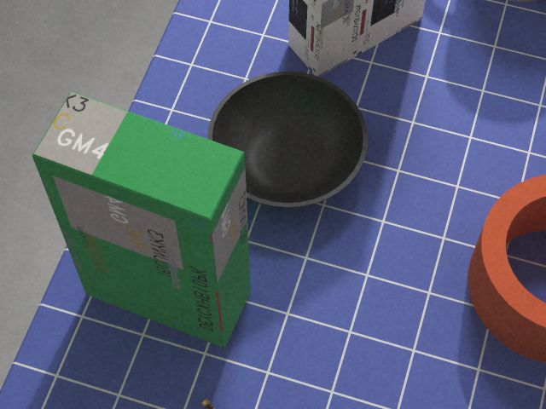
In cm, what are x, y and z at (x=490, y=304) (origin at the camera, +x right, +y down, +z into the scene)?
(12.8, 5.9, 61.5)

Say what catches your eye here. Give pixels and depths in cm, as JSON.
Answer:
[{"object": "bowl", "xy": [292, 137], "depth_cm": 69.8}]

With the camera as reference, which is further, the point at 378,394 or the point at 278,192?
the point at 278,192

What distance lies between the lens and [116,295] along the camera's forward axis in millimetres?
626

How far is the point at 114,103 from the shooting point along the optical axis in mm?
1712

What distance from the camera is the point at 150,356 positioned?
0.629 meters

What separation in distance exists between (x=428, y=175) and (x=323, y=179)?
0.070m

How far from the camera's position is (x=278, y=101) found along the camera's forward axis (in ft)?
2.304

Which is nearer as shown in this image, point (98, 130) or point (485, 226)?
point (98, 130)

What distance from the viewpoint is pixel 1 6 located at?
5.932 ft

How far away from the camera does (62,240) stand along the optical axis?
1.592m

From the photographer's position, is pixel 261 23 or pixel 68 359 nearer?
pixel 68 359

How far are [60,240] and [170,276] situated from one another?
1061 millimetres

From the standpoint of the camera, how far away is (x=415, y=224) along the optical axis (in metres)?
0.672

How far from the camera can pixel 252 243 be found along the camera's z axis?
0.665 meters

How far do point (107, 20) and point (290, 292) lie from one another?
123.8 centimetres

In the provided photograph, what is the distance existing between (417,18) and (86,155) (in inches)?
12.99

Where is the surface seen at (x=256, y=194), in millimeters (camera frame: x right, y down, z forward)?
(-11, -6, 667)
